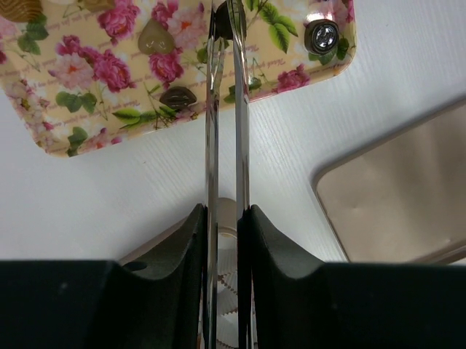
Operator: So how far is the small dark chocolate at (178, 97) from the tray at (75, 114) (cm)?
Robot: about 10 centimeters
